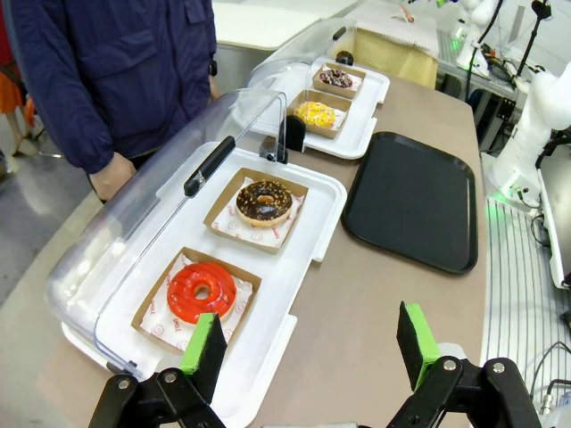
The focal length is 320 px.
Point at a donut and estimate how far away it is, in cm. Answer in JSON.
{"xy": [199, 276], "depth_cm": 43.0}
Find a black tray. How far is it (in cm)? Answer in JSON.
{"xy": [411, 204], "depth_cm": 60.2}
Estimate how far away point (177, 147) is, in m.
0.376
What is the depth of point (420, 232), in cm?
56.0
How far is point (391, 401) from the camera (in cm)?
37.0
